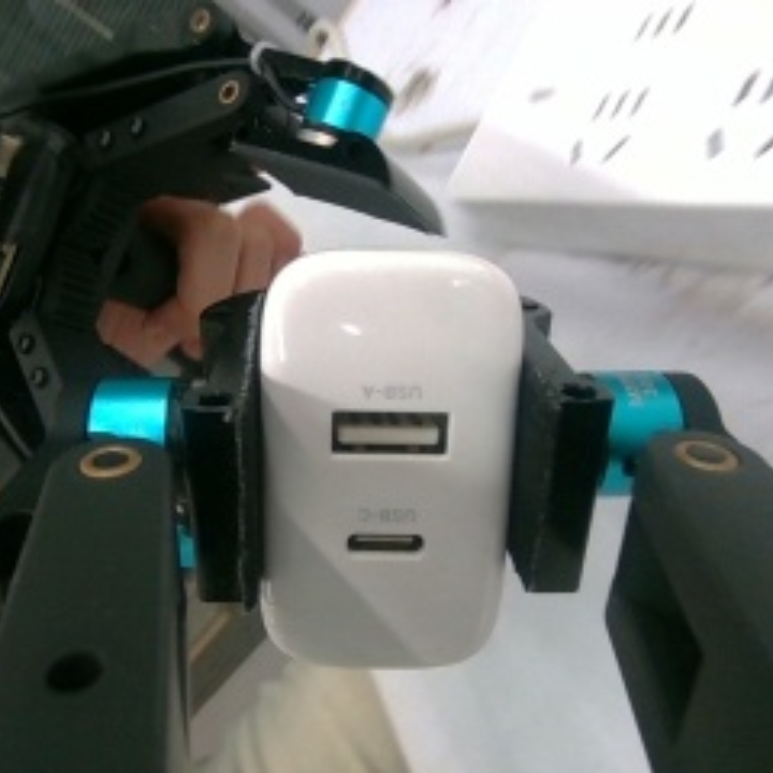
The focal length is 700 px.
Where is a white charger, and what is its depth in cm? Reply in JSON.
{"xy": [391, 449], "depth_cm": 9.5}
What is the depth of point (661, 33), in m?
0.187
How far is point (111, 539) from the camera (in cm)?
6.4
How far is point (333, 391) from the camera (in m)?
0.094
